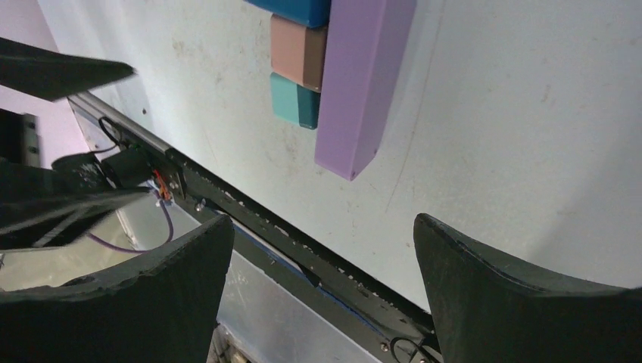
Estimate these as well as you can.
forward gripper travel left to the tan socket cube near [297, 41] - 112mm
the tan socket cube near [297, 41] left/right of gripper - left
